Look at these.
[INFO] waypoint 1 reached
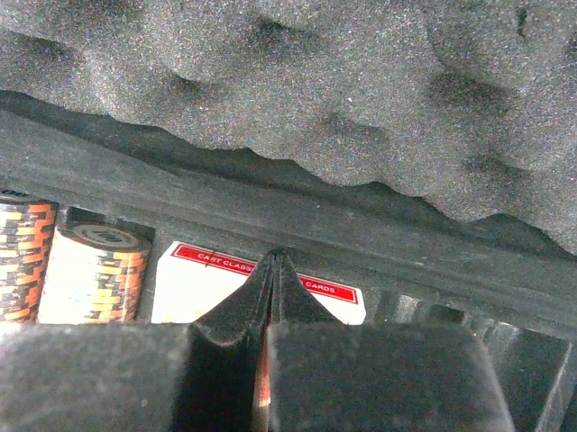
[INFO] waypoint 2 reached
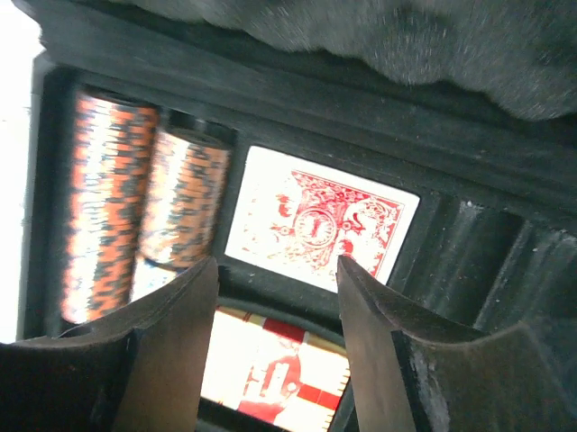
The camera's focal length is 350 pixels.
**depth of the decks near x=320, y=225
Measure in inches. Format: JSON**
{"estimate_in": 7.5}

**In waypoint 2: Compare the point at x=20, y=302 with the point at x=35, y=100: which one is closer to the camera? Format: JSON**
{"estimate": "point at x=35, y=100"}

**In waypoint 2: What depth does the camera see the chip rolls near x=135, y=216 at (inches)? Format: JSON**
{"estimate_in": 7.9}

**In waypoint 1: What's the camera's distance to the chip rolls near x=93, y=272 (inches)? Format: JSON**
{"estimate_in": 5.6}

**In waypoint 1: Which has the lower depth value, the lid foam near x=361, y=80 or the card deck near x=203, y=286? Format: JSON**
{"estimate": "lid foam"}

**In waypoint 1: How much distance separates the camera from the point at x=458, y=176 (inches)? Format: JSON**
{"estimate_in": 5.0}

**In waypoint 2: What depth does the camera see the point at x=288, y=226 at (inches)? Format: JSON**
{"estimate_in": 7.6}

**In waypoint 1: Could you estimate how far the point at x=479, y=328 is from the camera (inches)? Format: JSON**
{"estimate_in": 7.3}

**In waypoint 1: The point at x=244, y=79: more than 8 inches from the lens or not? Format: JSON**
{"estimate": false}

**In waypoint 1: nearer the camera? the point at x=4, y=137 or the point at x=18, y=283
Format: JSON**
{"estimate": "point at x=4, y=137"}

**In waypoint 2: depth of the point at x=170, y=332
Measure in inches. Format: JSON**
{"estimate_in": 3.6}

